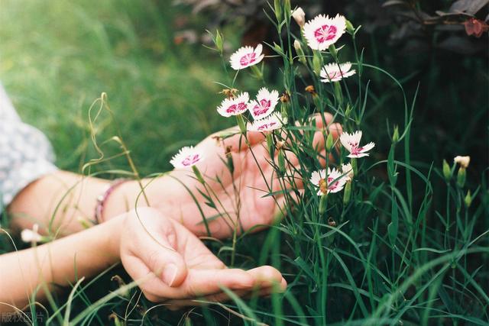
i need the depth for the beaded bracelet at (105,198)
That's 29.8 in.
